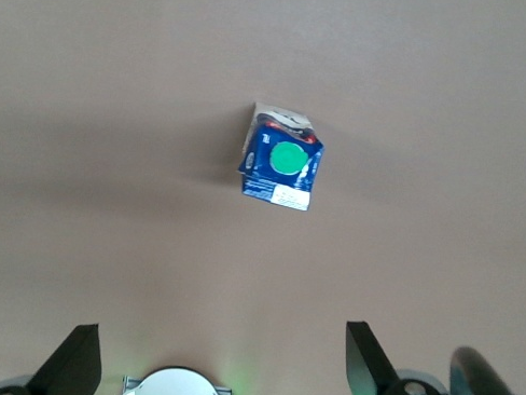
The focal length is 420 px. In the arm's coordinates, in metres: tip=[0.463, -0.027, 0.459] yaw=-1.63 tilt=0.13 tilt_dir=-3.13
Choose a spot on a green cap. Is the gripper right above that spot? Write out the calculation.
Green cap: pixel (287, 157)
Spot straight below the gripper: (236, 141)
Error right in the image ≈ 0.053 m
Error up in the image ≈ 0.016 m (measured parallel to the ground, though from here the point appears below the landing spot)
Image right, in the arm's axes = (cos(yaw), sin(yaw)) = (cos(-1.63), sin(-1.63)) = (-0.059, -0.998)
Image up, in the arm's axes = (-sin(yaw), cos(yaw)) = (0.998, -0.059)
Move = error right × image right + error up × image up = 0.053 × (-0.059, -0.998) + 0.016 × (0.998, -0.059) = (0.013, -0.054) m
New position = tip + move = (0.463, -0.027) + (0.013, -0.054) = (0.476, -0.081) m
Length of the move = √(0.013² + (-0.054)²) = 0.056 m
Lined up (within 0.02 m)? 0.056 ≥ 0.02, so no
